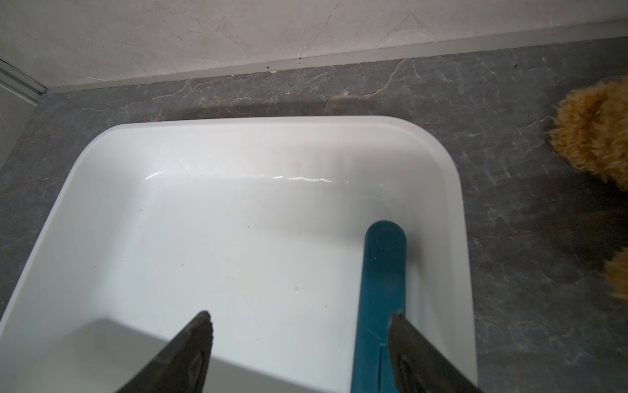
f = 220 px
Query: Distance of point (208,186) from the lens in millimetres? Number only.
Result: 252
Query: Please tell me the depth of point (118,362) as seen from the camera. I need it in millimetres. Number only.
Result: 223
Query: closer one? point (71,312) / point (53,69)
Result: point (71,312)
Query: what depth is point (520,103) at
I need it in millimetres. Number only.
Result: 208
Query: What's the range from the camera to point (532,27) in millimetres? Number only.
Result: 224
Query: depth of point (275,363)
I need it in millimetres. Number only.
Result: 187
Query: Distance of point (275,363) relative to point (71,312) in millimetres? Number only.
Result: 215
